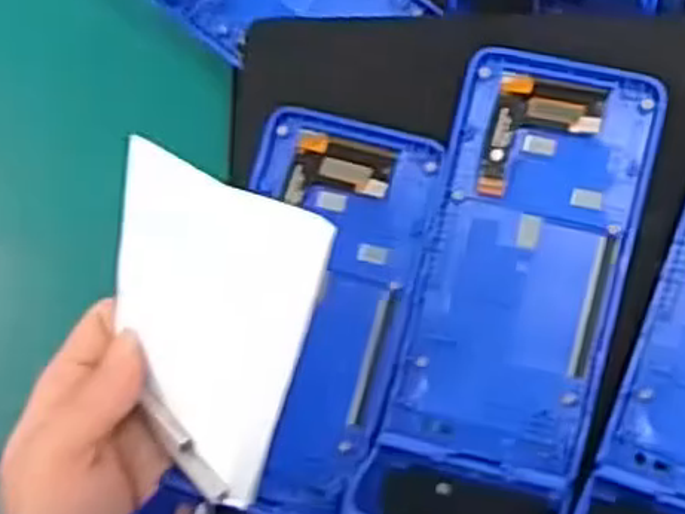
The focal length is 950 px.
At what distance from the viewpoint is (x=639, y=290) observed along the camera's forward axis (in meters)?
0.36

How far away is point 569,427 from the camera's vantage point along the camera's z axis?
0.36 metres

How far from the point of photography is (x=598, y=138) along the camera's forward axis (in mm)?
379

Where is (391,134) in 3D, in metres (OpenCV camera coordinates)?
(0.022, -0.051, 0.411)

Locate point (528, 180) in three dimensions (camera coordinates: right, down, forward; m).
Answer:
(0.076, -0.031, 0.385)

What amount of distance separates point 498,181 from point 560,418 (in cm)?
9.9

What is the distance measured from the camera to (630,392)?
359mm

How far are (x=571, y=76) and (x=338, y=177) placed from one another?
0.11 m

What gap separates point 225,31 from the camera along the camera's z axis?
19.35 inches

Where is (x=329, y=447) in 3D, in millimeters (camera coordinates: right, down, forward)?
(-5, 81, 402)

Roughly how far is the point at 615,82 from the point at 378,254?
12.0 cm

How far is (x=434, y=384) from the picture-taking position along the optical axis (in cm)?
38.7

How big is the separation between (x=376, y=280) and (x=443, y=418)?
0.07 m

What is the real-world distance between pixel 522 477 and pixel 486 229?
0.10 meters

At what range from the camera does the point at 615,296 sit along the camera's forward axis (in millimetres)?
368

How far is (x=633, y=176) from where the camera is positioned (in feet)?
1.22

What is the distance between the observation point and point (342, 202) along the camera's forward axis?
1.358 feet

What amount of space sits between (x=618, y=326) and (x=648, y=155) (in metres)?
0.07
